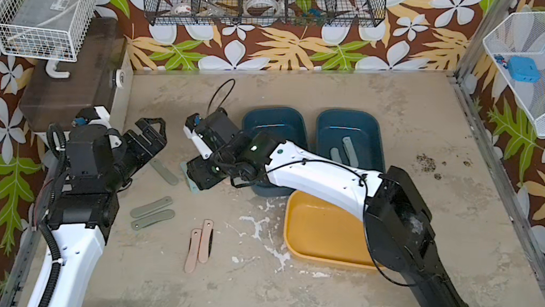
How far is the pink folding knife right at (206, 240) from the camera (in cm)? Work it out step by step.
Edge pixels: (203, 263), (209, 218)
Physical size ≈ 10.0 cm
Size in pixels = √((209 - 203)² + (263 - 218)²) = 45 px
Focal length ≈ 390 px
Distance from the camera = focal length · physical size / size in pixels = 390 · 10.0 / 45 = 86.7 cm
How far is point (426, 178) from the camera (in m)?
1.005
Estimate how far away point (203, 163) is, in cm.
79.4
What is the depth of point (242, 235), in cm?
90.5
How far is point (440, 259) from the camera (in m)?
0.604
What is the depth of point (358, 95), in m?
1.177
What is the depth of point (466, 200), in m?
0.962
